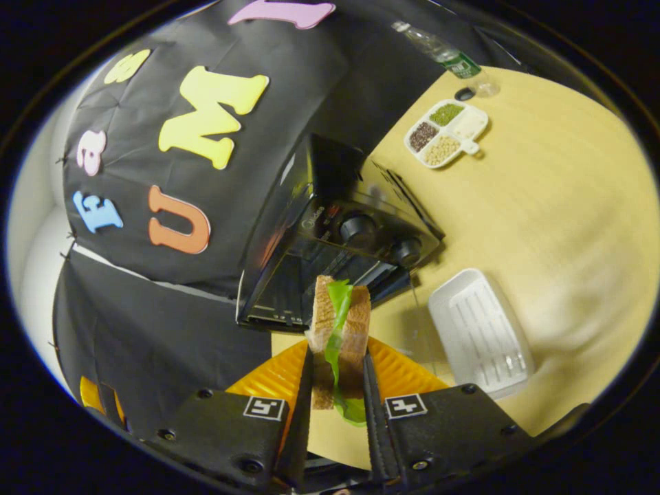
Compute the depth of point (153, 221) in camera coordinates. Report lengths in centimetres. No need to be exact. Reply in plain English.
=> From the viewpoint of this photo, point (153, 221) is 67 cm away.
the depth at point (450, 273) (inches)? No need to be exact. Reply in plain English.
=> From the lens, point (450, 273) is about 10 in away.
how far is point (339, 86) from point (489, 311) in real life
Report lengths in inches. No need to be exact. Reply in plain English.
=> Point (339, 86) lies at a distance from point (489, 311) of about 23 in.
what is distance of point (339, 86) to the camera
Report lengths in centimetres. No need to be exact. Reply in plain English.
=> The depth of point (339, 86) is 39 cm.
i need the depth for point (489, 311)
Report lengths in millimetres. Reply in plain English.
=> Point (489, 311) appears at a camera distance of 179 mm.
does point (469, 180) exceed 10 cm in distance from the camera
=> Yes.
